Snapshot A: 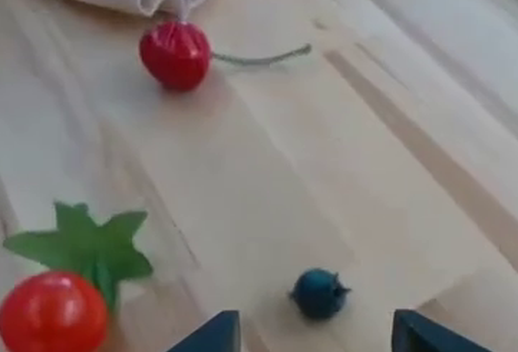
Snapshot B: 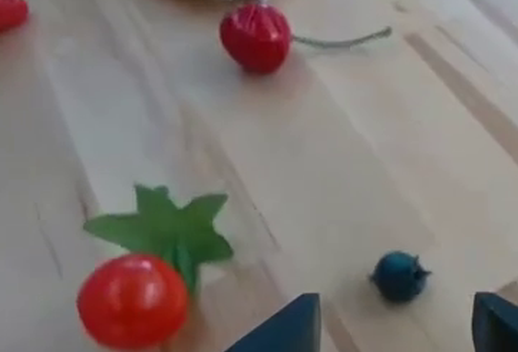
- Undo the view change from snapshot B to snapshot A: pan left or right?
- left
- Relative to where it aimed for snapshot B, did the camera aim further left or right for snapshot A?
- right
